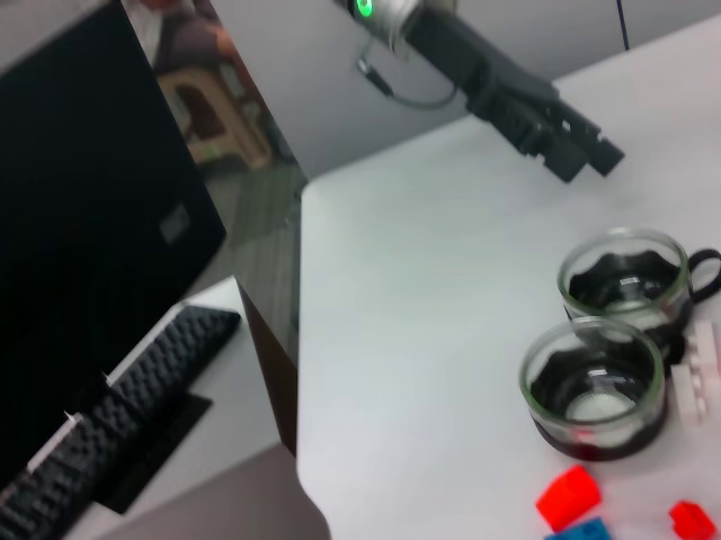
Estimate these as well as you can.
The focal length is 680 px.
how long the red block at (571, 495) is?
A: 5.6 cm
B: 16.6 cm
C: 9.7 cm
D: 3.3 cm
D
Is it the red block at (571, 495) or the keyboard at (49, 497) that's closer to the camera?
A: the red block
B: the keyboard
A
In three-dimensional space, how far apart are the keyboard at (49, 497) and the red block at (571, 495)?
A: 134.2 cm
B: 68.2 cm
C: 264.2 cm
B
